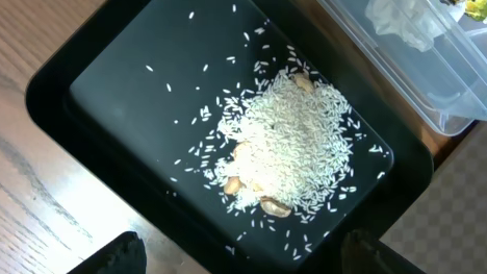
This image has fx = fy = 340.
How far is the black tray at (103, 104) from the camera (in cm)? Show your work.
True span: about 20.1 cm
Edge pixels: (147, 218), (322, 36)
Span in the image = sqrt((322 - 147)^2 + (218 - 36)^2) = 252 px
Depth = focal length * true span / span in the image = 340 * 20.1 / 252 = 27.1 cm
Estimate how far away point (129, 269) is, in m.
0.090
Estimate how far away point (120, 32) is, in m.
0.266
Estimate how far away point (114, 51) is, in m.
0.267
